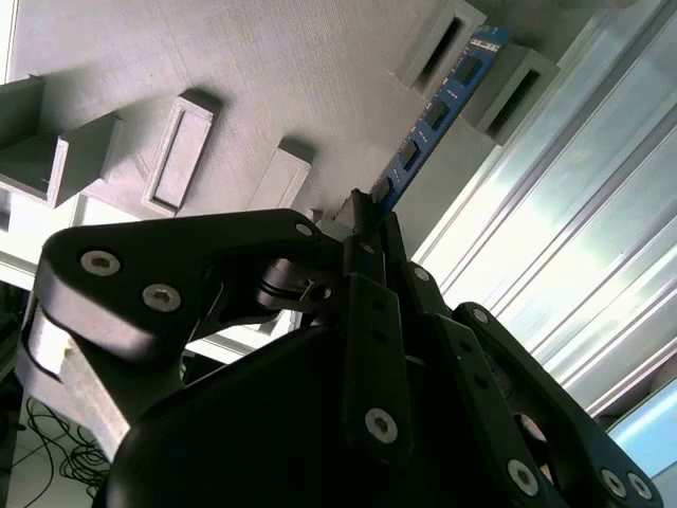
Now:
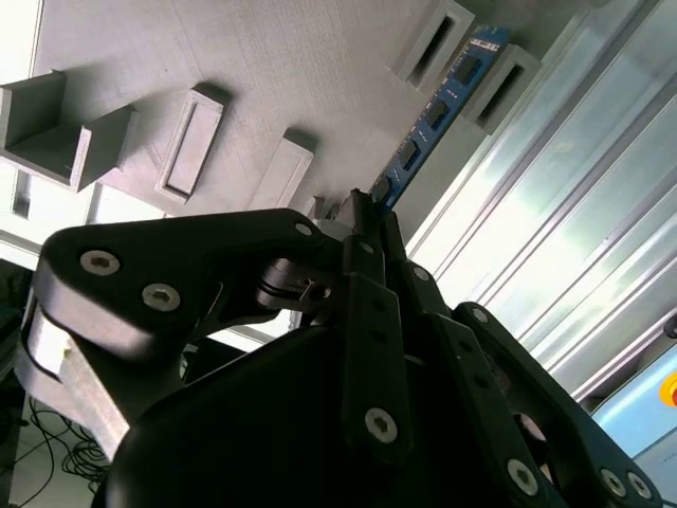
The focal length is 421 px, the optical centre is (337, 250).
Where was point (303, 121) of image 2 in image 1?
[299, 129]
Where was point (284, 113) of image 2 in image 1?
[279, 121]
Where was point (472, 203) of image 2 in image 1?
[480, 216]
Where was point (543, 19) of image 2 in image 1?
[559, 20]
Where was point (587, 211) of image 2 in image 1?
[604, 221]
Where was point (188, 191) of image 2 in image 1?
[177, 203]
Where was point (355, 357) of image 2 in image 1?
on the gripper
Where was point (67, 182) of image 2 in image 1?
[43, 197]
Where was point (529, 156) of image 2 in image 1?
[541, 166]
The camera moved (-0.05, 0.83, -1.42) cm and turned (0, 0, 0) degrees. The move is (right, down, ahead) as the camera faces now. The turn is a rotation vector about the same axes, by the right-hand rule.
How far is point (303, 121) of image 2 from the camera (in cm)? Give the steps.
Match in image 1: (299, 129)
Lens distortion: small
Corrected for the turn = (299, 129) rotated by (0, 0, 0) degrees = (299, 129)
Disparity in y = 129 - 121 = 8 px, too small to triangulate
Estimated depth ≈ 20.8 cm
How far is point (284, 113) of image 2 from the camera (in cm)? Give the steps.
Match in image 1: (279, 121)
Lens distortion: small
Corrected for the turn = (279, 121) rotated by (0, 0, 0) degrees = (279, 121)
Disparity in y = 121 - 113 = 8 px, too small to triangulate
Estimated depth ≈ 20.6 cm
